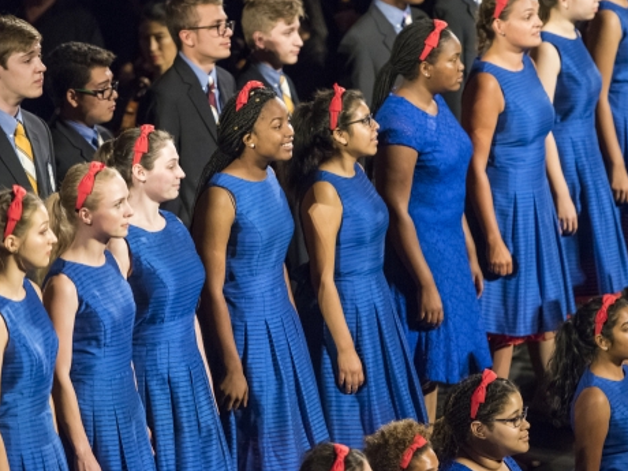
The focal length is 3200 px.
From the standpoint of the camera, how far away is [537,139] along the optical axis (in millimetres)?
12111

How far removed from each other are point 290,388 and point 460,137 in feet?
5.10

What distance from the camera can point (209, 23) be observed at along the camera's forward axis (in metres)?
11.8

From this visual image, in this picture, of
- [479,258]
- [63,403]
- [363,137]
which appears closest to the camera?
[63,403]

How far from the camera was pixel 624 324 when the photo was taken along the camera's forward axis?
1014 centimetres

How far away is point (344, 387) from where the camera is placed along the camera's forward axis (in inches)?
407

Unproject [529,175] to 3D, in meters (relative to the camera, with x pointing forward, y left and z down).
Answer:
(12.08, -0.81, -0.23)

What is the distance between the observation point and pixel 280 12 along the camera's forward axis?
12.4 m

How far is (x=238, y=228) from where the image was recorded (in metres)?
9.76

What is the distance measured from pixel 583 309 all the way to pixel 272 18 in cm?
244

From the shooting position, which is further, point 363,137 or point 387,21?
point 387,21

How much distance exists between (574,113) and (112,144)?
3.65 m

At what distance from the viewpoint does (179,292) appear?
30.4 ft

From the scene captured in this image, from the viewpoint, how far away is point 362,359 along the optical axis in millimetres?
10497

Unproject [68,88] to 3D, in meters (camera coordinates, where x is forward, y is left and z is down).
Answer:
(10.92, 0.84, -0.50)

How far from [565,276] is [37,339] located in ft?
14.6

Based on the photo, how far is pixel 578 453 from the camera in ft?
32.6

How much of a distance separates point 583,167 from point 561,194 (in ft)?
1.06

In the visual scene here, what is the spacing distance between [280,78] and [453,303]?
5.39ft

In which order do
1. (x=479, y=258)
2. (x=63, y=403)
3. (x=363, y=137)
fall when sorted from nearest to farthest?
(x=63, y=403)
(x=363, y=137)
(x=479, y=258)

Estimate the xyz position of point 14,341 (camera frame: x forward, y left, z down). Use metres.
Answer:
(8.23, 0.77, 0.27)

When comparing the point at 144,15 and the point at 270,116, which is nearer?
the point at 270,116

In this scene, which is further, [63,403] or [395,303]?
[395,303]
